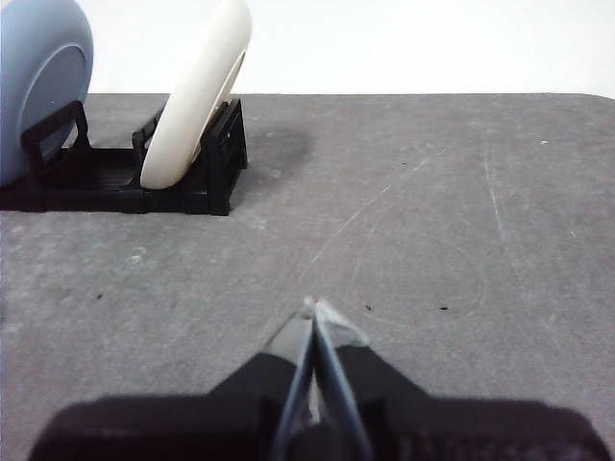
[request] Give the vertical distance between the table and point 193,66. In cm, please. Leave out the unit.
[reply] 14.1
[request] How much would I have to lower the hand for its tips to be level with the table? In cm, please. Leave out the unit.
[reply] 12.0
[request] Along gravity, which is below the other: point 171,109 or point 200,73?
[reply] point 171,109
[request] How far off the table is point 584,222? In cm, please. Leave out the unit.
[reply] 0.0
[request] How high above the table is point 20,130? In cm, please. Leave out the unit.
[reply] 8.1
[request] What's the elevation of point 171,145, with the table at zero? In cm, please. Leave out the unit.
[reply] 8.4
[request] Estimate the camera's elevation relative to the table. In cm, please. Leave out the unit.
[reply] 21.5
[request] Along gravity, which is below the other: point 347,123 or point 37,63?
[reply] point 347,123
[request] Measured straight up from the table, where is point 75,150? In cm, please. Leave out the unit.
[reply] 2.6
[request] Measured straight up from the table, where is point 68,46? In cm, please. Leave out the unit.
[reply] 13.9
